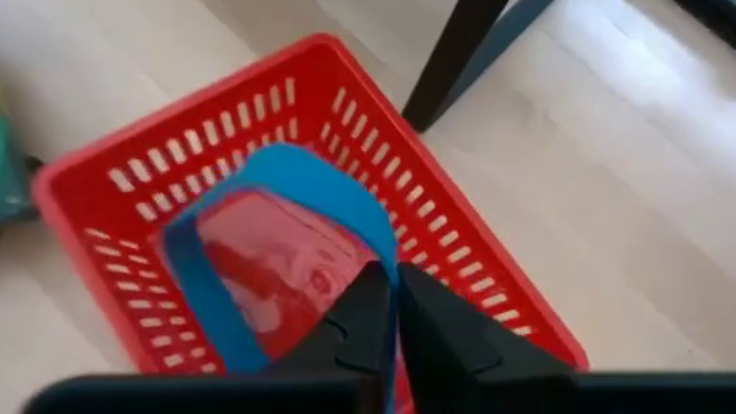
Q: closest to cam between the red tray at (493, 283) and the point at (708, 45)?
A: red tray at (493, 283)
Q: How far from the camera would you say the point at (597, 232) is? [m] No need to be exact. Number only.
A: 0.24
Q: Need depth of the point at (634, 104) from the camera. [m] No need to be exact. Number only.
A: 0.27
